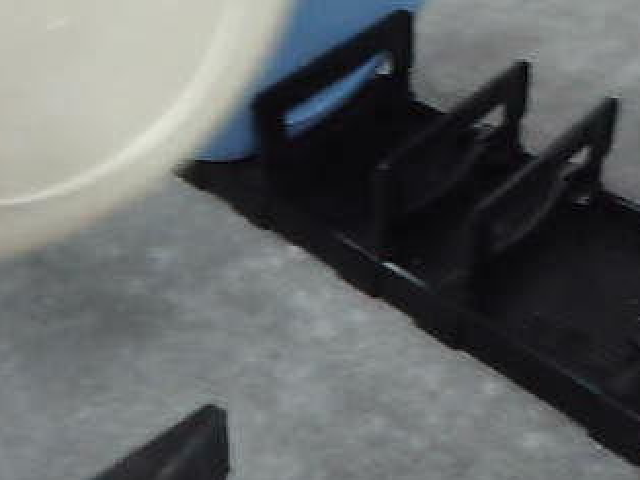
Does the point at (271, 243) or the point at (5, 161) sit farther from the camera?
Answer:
The point at (271, 243)
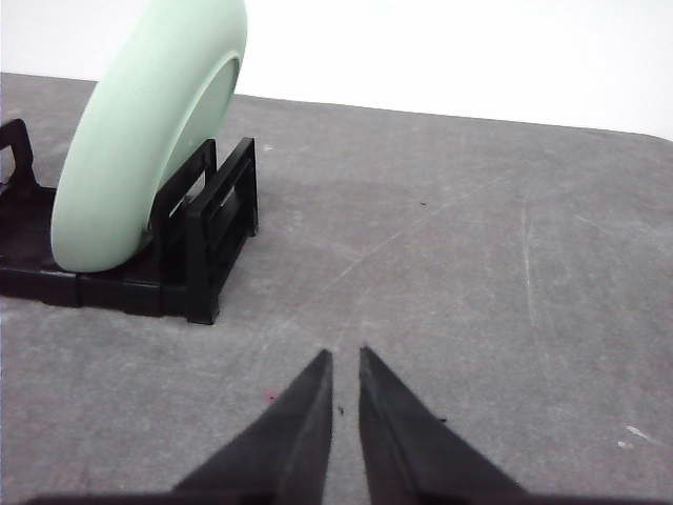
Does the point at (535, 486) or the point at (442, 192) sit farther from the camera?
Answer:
The point at (442, 192)
